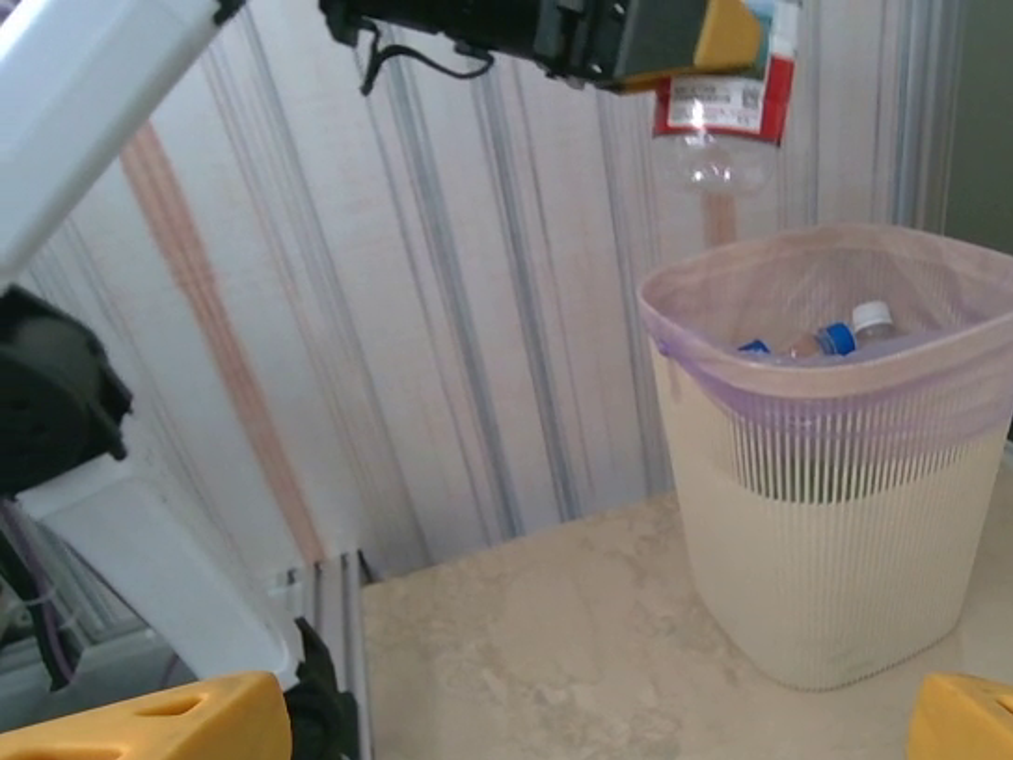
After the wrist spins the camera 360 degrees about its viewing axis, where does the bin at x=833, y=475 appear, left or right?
Right.
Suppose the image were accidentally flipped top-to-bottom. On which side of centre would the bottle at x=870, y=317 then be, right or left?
Right.
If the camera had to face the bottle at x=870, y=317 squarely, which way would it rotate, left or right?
Right.
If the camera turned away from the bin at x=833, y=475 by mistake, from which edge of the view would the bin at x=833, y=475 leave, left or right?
Right.
